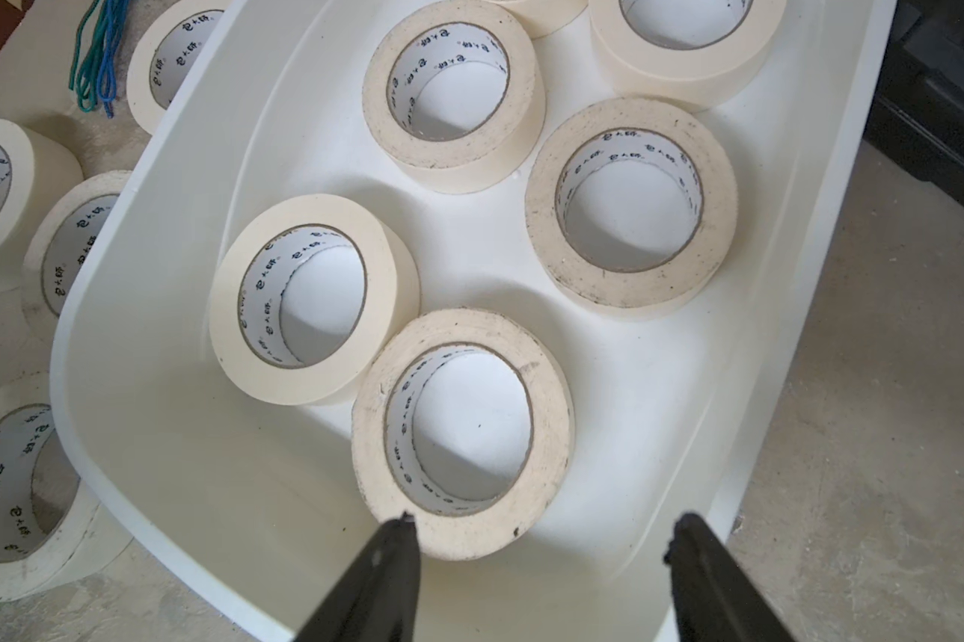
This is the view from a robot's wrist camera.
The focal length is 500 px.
hand lateral shift for the art tape seen at x=630, y=204	Right 5.5 cm.
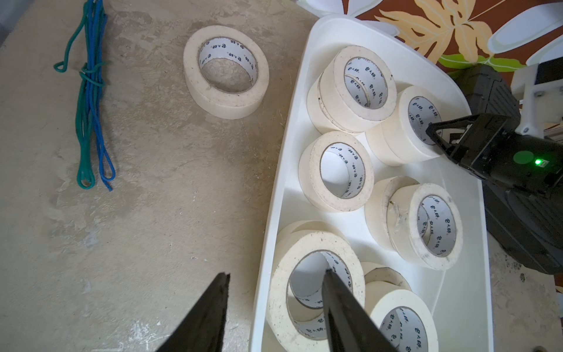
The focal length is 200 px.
hand lateral shift for the art tape seen at x=314, y=177	Right 4.8 cm.
